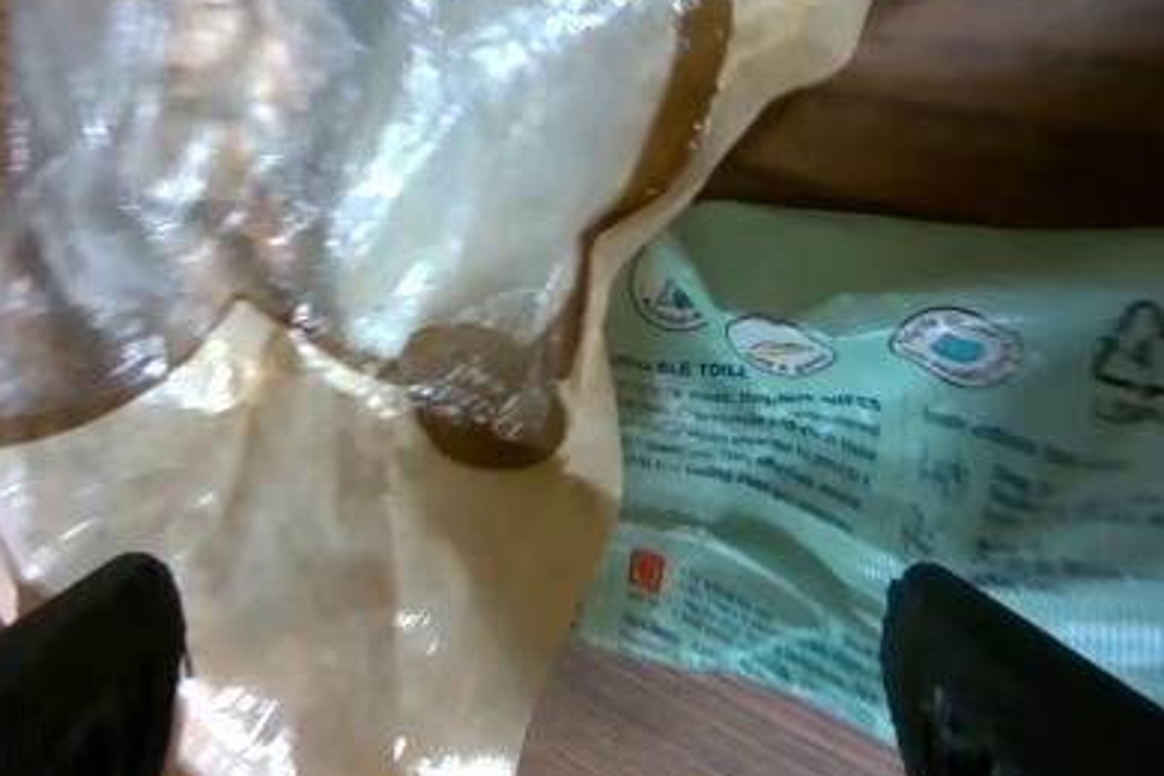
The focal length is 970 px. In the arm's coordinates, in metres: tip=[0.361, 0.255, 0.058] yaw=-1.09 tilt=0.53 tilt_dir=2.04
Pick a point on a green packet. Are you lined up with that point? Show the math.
Green packet: pixel (1067, 410)
Spot straight below the gripper: (715, 386)
Error right in the picture ≈ 0.041 m
Error up in the picture ≈ 0.009 m, after correcting for the viewing angle (in raw pixels, the point is below the landing spot)
Picture right, in the arm's axes = (cos(yaw), sin(yaw)) = (cos(-1.09), sin(-1.09)) = (0.462, -0.887)
Picture up, in the arm's axes = (-sin(yaw), cos(yaw)) = (0.887, 0.462)
Move = error right × picture right + error up × picture up = 0.041 × (0.462, -0.887) + 0.009 × (0.887, 0.462) = (0.027, -0.032) m
New position = tip + move = (0.361, 0.255) + (0.027, -0.032) = (0.388, 0.223) m
Length of the move = √(0.027² + (-0.032)²) = 0.042 m
Lined up (within 0.02 m)? 0.042 ≥ 0.02, so no
